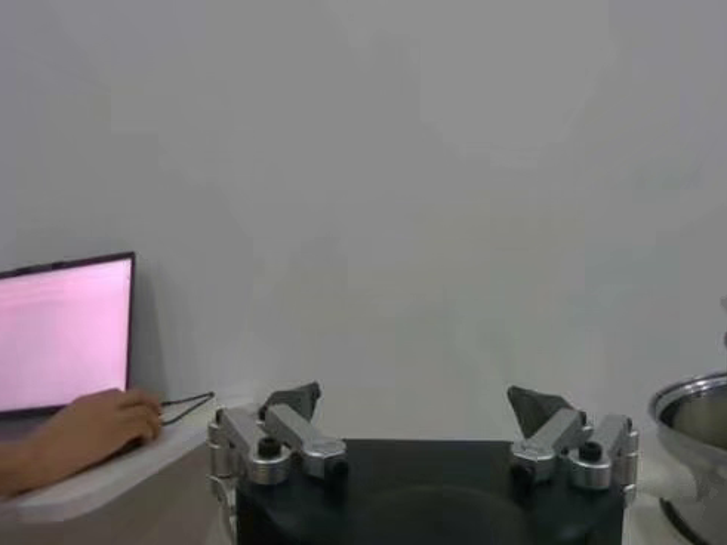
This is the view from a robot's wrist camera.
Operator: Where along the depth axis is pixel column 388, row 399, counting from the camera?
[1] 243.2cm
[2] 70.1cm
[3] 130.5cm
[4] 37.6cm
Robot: 2
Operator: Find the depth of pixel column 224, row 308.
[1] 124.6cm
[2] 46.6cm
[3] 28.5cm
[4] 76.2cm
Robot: 4
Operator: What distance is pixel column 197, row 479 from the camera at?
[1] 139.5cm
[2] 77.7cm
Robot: 2
